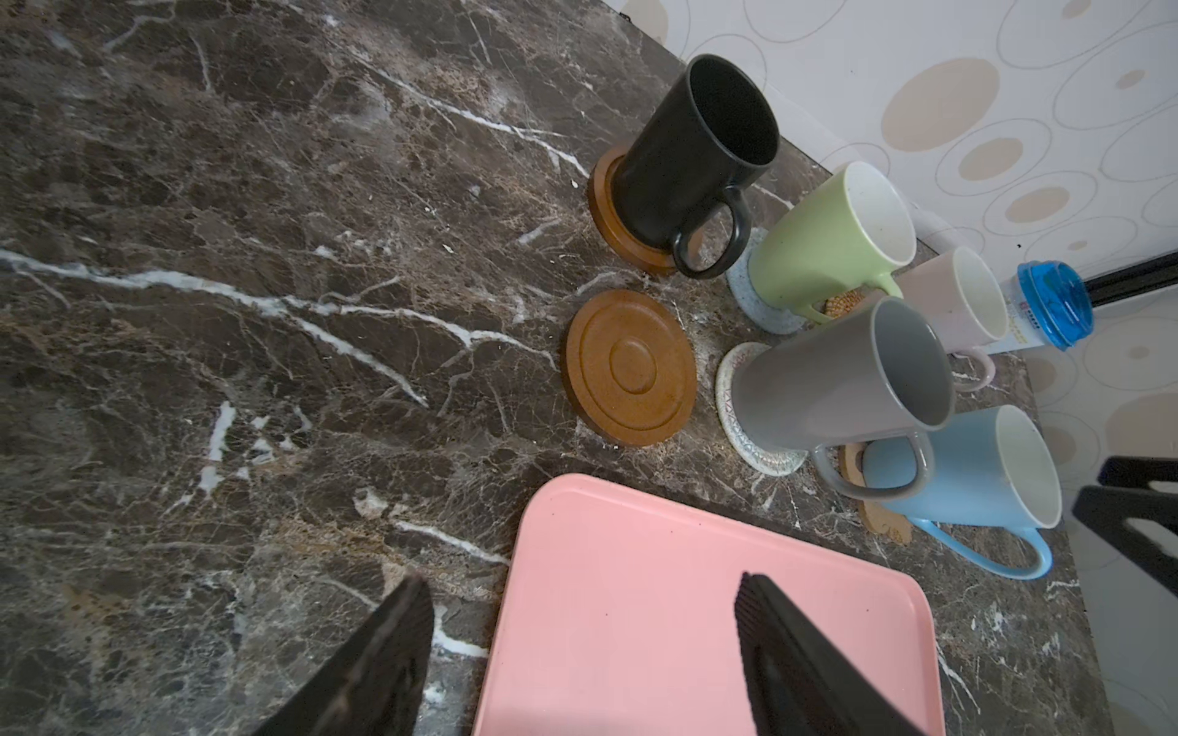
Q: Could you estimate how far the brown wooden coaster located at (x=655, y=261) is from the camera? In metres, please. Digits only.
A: 0.332
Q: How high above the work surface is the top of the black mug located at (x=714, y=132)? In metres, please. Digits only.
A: 0.105
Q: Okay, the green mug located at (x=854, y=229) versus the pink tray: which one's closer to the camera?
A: pink tray
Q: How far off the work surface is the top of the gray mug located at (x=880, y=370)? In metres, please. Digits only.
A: 0.121
